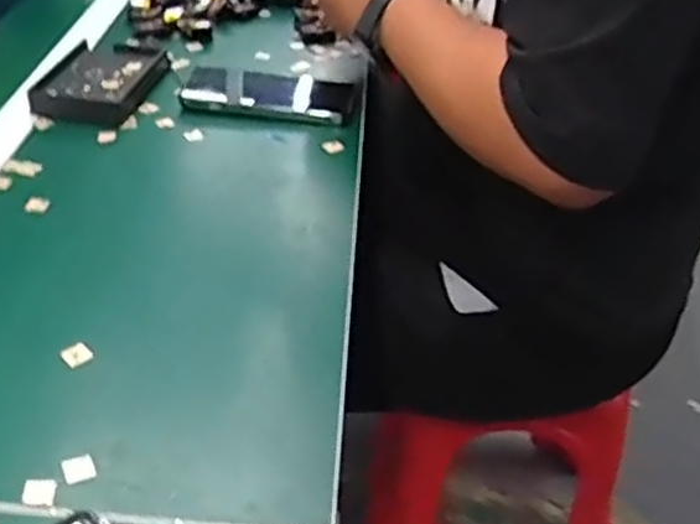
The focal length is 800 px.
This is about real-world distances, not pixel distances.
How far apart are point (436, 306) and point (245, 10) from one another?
0.44m

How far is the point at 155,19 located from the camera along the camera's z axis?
0.94 m

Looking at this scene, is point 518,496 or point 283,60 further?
point 518,496

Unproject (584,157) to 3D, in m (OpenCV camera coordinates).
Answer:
(0.161, -0.070, 0.581)

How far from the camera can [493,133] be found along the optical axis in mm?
615

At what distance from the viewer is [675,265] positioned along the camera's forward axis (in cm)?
81.4

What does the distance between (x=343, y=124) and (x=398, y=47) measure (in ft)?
0.30

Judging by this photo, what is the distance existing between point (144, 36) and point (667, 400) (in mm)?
1176

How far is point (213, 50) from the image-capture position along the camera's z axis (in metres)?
0.91

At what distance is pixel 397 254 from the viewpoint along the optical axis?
79.8 centimetres

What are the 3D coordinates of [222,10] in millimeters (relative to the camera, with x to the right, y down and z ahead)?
(-149, -286, 958)

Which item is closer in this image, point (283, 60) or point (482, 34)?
point (482, 34)

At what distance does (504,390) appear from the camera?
831 millimetres

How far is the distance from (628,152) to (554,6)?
4.43 inches

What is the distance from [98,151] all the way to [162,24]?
0.907 feet

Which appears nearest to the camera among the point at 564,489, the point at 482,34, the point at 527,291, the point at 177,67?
the point at 482,34

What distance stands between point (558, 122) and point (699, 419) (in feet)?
3.71

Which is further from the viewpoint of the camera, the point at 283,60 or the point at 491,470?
the point at 491,470

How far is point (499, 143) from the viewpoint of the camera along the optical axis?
0.62 m

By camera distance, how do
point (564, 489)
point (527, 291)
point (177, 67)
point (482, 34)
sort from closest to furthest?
point (482, 34) → point (527, 291) → point (177, 67) → point (564, 489)

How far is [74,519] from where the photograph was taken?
1.214ft

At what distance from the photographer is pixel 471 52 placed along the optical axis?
63.3cm

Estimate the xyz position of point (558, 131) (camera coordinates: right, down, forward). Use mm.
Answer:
(141, -87, 574)
